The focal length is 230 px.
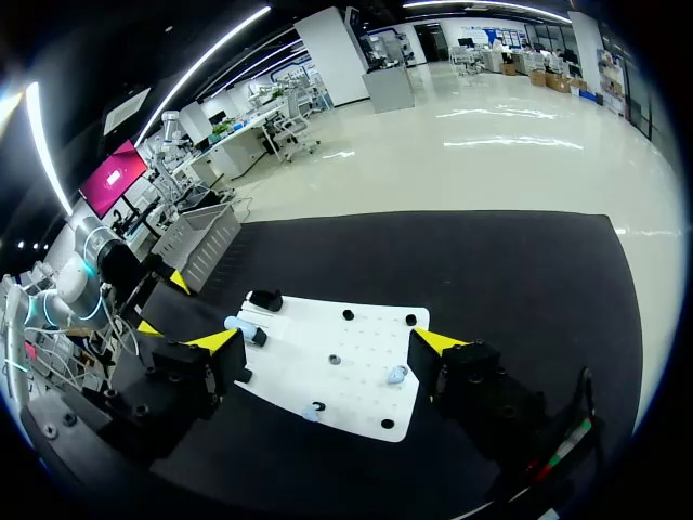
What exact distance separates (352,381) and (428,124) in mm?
2958

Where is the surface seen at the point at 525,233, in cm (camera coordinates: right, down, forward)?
(28.9, -3.0, 25.4)

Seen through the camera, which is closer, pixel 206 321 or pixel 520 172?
pixel 206 321

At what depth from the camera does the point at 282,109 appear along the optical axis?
2928mm

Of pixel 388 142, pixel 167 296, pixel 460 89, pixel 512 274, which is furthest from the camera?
pixel 460 89

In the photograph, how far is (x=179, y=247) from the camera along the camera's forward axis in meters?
0.665

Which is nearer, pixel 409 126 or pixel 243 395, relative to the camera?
pixel 243 395

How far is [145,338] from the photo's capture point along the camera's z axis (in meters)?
0.429

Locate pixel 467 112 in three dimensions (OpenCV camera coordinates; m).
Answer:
(1.773, -1.877, 2.233)

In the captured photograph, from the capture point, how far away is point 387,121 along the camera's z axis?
9.268ft

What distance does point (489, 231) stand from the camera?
0.939 feet

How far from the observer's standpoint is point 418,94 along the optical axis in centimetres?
334.2

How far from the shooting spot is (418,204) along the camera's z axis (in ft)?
4.854

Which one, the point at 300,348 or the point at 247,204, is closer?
the point at 300,348

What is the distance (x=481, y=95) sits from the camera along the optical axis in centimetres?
255.1

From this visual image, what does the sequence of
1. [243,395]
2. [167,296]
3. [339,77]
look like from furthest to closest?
[339,77], [167,296], [243,395]

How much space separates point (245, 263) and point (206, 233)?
122 millimetres

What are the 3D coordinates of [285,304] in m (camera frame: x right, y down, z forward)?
(-0.074, 0.079, 0.339)

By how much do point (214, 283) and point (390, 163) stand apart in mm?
1961

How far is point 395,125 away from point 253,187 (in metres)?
2.096

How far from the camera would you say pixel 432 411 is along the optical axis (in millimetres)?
175

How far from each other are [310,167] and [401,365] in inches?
105.69

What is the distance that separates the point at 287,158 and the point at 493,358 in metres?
3.332
